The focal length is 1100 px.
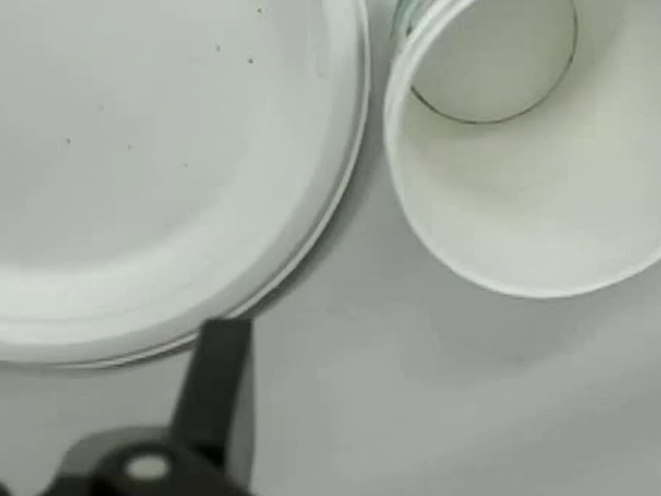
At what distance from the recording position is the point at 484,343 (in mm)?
441

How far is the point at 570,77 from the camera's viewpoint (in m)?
0.394

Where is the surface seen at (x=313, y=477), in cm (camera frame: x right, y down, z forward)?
(-0.7, 9.7, 46.5)

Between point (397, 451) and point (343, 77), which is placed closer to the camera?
point (343, 77)

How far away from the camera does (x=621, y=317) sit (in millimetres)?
439

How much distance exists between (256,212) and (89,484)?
0.289m

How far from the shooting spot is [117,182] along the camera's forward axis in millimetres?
400

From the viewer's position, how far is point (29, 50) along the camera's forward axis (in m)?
0.379

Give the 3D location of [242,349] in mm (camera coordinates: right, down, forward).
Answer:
(-12, 13, 146)

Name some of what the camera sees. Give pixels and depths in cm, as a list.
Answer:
- white paper cup (558, 142): 39.0 cm

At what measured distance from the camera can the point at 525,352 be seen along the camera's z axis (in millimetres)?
443

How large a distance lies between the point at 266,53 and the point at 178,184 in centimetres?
5.9

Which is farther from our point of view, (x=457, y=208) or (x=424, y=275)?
(x=424, y=275)

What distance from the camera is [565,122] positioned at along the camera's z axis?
1.285ft

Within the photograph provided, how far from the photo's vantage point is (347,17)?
14.50 inches

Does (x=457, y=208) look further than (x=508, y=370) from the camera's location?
No

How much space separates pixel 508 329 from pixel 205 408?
320 millimetres

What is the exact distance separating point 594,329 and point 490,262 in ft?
0.359
